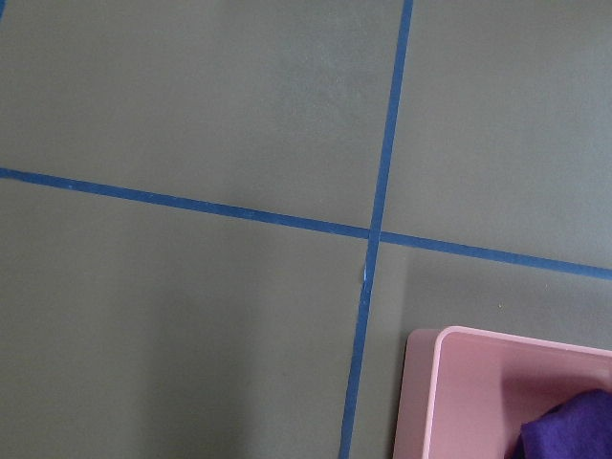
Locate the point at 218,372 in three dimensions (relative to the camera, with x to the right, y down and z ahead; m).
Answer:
(-0.079, 0.128, 0.392)

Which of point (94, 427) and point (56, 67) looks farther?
point (56, 67)

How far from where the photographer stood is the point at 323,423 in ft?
1.281

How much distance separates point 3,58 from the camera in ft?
1.390

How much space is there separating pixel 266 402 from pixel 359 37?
0.361 m

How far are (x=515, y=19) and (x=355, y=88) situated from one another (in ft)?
0.615

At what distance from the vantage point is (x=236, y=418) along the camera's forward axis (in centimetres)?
38.7

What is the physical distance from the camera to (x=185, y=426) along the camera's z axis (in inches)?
15.09

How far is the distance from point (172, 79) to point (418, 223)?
274 millimetres

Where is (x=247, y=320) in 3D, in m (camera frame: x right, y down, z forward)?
(-0.054, 0.084, 0.400)

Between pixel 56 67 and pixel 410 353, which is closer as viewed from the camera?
pixel 410 353

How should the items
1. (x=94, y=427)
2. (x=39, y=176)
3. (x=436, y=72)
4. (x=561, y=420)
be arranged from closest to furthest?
(x=561, y=420)
(x=94, y=427)
(x=39, y=176)
(x=436, y=72)

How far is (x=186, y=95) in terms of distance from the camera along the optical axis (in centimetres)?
42.7

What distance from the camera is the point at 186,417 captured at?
0.384m

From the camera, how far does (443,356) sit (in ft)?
1.317

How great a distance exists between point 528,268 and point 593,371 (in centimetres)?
10.9

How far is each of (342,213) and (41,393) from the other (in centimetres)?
30.9

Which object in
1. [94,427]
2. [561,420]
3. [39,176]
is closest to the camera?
[561,420]

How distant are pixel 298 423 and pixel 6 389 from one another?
25.5 cm

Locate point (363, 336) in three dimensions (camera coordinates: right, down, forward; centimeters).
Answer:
(5.2, 9.9, 40.3)

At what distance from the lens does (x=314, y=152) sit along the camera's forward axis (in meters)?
0.426

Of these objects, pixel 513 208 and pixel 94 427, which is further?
pixel 513 208

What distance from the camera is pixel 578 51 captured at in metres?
0.456
